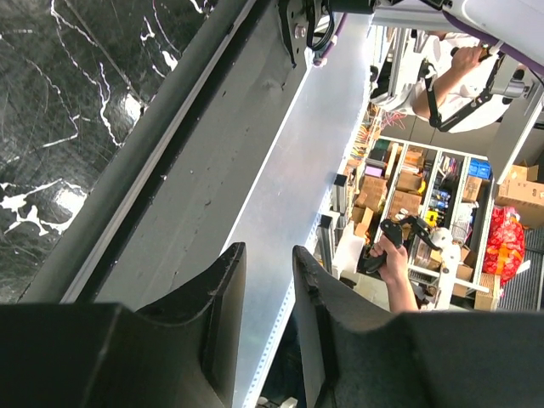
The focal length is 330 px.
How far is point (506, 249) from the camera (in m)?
3.550
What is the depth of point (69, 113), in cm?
15.1
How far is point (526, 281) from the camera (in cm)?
350.4
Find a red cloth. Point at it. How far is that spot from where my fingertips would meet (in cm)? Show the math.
Where the fingertips would meet: at (269, 250), depth ≈ 14.9 cm
Red cloth: at (505, 250), depth ≈ 355.1 cm
Forward = object depth - fingertip depth = 355.1 - 14.9 = 340.2 cm
Right of the fingertips ≈ 251.6 cm
Down from the fingertips ≈ 44.9 cm
Distance = √(forward² + right² + down²) = √(340.2² + 251.6² + 44.9²) = 425.5 cm
